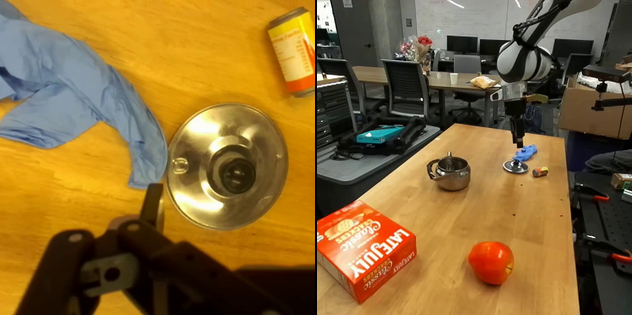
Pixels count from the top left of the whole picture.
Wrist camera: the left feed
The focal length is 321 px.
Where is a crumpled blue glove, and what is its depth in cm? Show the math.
Position in the image: (73, 79)
Edge pixels: (9, 139), (65, 34)
Apparent span = sqrt((65 - 9)^2 + (139 - 34)^2) = 119 px
Actual span: about 7.4 cm
Distance = focal length * actual span / apparent span = 321 * 7.4 / 119 = 20.0 cm
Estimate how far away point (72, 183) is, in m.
0.219
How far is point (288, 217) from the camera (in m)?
0.265
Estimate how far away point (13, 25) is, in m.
0.173
